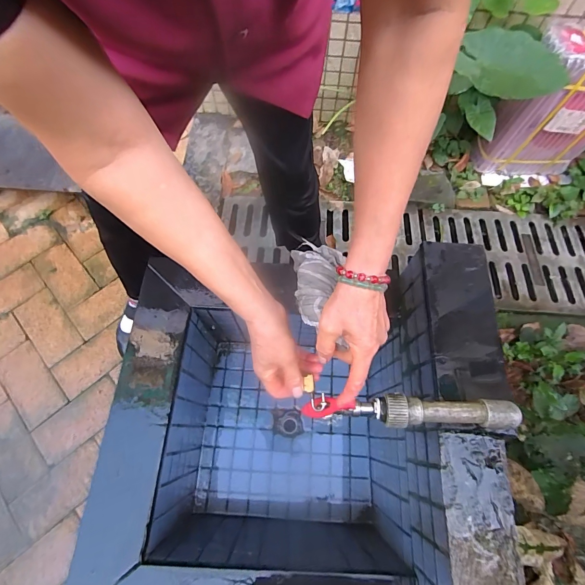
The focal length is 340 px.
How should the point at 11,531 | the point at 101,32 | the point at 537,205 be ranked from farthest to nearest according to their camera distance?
1. the point at 537,205
2. the point at 11,531
3. the point at 101,32

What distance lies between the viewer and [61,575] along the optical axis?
77.7 centimetres

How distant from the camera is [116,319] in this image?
0.98 m

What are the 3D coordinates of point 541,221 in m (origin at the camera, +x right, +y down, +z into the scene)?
(0.848, -0.243, 1.160)

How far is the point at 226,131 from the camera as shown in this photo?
127.4cm

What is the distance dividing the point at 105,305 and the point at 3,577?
0.65 metres

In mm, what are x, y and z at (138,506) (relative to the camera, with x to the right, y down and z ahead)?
(-251, 348, 554)

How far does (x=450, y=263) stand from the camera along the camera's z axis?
1.836 feet

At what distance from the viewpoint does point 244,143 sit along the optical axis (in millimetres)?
1274

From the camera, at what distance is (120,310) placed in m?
0.99

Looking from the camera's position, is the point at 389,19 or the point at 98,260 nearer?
the point at 389,19

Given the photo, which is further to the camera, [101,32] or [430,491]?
[430,491]

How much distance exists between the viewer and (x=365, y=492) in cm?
83.2

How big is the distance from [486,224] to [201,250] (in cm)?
112.5

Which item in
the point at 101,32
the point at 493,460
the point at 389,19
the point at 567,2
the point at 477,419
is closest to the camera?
the point at 101,32

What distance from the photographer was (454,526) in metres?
0.44

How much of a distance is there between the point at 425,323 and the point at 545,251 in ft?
2.80

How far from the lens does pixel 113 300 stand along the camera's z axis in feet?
3.31

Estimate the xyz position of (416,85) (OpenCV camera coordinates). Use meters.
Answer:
(0.096, -0.160, 0.264)

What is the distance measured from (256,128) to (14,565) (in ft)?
3.52

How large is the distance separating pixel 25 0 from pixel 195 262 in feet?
0.67

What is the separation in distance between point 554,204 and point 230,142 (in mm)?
1147

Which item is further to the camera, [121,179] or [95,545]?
[95,545]
